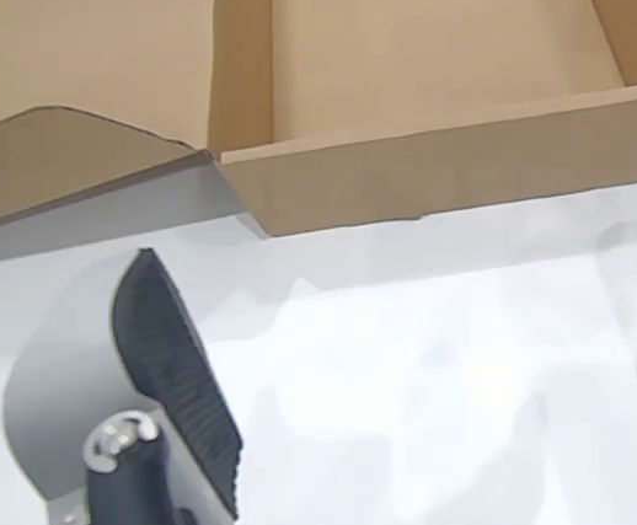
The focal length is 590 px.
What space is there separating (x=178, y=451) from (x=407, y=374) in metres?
0.183

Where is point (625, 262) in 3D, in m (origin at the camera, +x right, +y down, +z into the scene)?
(0.145, 0.000, 0.262)

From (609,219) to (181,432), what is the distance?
0.810 feet

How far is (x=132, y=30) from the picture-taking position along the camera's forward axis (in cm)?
30.8

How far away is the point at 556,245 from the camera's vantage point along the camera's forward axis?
0.896 feet

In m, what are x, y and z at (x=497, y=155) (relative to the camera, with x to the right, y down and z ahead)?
(0.079, -0.048, 0.255)

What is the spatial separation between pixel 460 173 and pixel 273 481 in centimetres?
15.8

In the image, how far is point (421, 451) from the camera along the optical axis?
0.806 feet

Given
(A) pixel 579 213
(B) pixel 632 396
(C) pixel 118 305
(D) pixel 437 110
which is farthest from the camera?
(D) pixel 437 110

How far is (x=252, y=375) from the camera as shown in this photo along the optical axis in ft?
0.908

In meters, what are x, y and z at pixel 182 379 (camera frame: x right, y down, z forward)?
(-0.023, 0.020, 0.107)

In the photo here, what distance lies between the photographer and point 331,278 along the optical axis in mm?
290

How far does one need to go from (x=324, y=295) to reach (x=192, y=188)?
0.326 ft

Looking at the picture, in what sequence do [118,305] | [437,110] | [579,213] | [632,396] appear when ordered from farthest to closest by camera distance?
[437,110]
[579,213]
[632,396]
[118,305]

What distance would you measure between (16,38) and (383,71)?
0.203m

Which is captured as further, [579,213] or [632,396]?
[579,213]

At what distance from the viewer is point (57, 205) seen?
1.124 ft

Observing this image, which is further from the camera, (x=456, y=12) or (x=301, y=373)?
(x=456, y=12)

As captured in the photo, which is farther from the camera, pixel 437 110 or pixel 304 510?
pixel 437 110

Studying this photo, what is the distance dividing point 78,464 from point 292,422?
0.578 feet

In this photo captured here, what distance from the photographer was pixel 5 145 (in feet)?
0.786

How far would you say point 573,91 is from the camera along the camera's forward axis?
12.11 inches

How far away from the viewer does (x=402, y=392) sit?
0.848 feet
